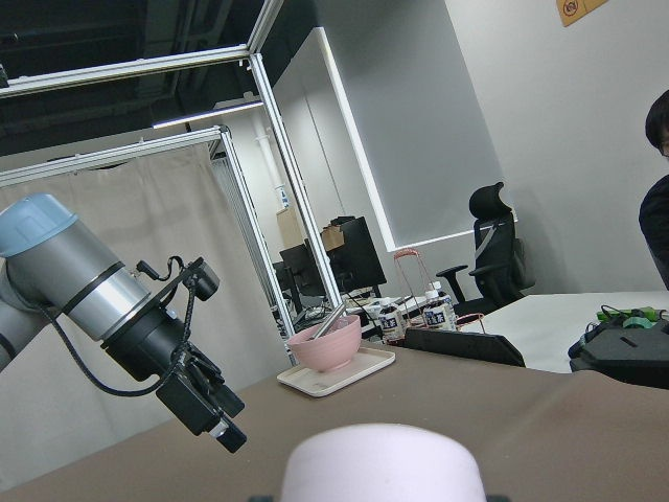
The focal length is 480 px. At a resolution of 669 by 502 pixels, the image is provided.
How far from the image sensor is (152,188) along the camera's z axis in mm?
1916

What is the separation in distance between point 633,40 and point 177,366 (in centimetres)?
272.1

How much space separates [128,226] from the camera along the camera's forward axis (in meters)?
1.866

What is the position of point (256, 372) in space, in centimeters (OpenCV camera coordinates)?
(-32.2, 50.1, 196.4)

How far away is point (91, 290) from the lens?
47.8cm

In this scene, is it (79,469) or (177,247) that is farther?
(177,247)

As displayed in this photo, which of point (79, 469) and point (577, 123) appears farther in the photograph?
point (577, 123)

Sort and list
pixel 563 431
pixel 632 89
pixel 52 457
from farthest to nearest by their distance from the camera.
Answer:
pixel 632 89, pixel 52 457, pixel 563 431

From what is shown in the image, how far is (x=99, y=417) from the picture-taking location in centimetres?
171.5

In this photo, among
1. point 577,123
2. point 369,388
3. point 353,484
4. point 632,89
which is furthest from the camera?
point 577,123

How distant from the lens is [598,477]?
0.476m

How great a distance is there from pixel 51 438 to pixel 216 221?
968 mm

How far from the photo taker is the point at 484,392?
767 millimetres

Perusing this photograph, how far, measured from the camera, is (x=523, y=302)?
5.489ft

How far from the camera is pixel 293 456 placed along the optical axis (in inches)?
5.22

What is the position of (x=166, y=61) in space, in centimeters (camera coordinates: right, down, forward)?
(-46.9, -52.2, 133.9)

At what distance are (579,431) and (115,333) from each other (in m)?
0.529

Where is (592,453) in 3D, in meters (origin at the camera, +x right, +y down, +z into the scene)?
(0.275, 0.219, 0.518)

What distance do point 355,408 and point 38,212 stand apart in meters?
0.623

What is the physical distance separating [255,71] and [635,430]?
4.313 feet

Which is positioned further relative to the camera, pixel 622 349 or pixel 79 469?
pixel 79 469

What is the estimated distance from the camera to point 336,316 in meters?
1.289

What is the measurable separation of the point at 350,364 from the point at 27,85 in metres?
1.073
